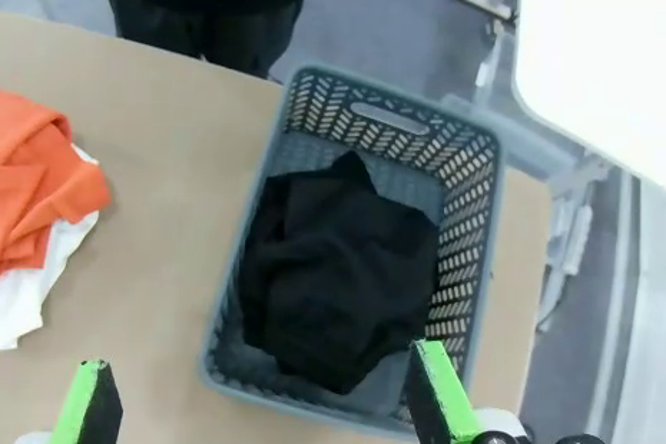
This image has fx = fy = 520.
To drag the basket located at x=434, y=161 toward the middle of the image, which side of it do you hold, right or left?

left

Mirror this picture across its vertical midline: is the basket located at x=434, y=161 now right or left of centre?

left

